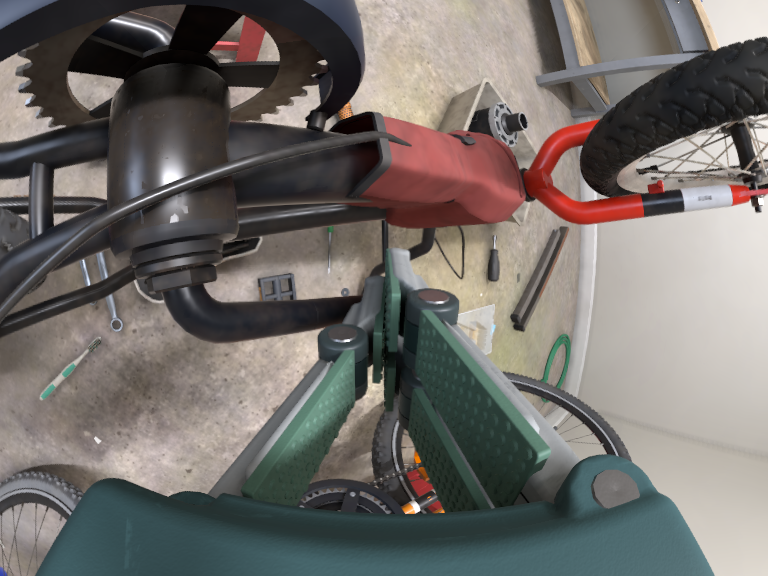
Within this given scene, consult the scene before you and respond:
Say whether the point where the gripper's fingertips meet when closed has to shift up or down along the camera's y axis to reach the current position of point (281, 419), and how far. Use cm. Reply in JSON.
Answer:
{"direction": "down", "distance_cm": 2.6}

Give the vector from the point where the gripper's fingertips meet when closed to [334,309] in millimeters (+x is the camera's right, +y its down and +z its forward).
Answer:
(-28, -1, -1)

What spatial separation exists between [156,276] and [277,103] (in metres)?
0.121

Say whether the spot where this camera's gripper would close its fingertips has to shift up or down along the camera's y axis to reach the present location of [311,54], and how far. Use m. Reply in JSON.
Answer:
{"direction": "up", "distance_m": 0.119}

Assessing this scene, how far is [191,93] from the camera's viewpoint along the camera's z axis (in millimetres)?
88

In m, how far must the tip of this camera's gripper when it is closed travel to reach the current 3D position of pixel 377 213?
0.218

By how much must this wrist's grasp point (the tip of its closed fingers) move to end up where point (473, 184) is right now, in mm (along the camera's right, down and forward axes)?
(75, -100, 80)

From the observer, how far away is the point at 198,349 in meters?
0.503

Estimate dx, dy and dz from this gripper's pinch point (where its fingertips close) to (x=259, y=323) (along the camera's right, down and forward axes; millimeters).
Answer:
(-56, 3, -41)

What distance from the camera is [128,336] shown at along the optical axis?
41.9cm

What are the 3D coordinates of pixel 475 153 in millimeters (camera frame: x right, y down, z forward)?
(81, -118, 259)

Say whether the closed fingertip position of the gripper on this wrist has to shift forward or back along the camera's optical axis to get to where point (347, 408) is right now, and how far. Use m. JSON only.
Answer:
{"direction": "back", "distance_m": 0.062}

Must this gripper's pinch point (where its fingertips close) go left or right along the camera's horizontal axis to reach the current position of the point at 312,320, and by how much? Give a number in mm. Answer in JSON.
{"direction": "left", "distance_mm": 37}

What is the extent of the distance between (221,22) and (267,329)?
0.132 meters

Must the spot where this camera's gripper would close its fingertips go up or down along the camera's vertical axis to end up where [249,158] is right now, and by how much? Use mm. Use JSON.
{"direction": "up", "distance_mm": 57}

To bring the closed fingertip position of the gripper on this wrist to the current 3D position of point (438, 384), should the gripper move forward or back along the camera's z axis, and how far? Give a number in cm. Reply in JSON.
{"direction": "back", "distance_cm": 8.1}

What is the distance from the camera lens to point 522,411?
0.062m

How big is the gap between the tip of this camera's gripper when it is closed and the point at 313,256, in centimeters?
48.0

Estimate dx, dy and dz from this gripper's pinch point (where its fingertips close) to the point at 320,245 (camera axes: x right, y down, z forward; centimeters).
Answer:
(-12.8, -9.8, 45.9)
